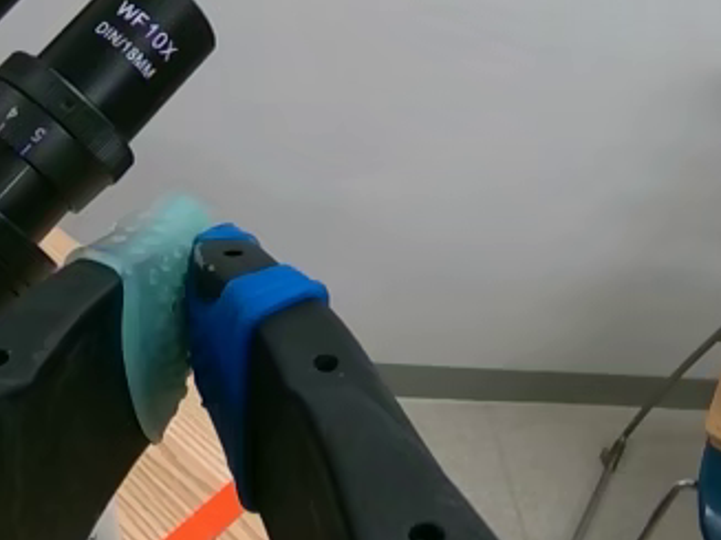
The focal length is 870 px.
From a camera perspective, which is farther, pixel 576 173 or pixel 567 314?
pixel 567 314

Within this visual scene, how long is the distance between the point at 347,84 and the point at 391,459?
106.0 cm

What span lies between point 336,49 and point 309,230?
0.994 feet

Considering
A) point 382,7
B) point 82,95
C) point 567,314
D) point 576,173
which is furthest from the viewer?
point 567,314

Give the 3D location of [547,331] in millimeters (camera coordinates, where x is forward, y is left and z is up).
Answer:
(1483, -308, -102)

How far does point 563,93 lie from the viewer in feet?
3.783

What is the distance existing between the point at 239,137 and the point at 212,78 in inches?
3.88

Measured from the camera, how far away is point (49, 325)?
91mm

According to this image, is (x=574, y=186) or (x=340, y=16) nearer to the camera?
(x=340, y=16)

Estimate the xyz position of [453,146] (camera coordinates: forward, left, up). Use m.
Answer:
(1.196, -0.124, 0.170)

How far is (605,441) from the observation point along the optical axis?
1583 millimetres

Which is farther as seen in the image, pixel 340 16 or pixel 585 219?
pixel 585 219

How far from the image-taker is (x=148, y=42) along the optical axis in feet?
0.622

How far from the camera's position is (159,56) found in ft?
0.629

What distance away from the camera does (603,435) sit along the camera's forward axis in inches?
62.61

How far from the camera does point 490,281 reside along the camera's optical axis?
1.389 m

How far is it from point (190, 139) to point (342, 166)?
0.213 meters

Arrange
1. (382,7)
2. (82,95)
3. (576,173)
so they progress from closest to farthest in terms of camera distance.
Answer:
(82,95)
(382,7)
(576,173)

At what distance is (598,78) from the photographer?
1.141 meters

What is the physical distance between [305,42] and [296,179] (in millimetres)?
215

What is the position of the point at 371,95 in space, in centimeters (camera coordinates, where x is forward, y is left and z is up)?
(112.0, -1.2, 22.6)

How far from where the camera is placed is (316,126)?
1144mm

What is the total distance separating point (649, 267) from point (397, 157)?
468mm
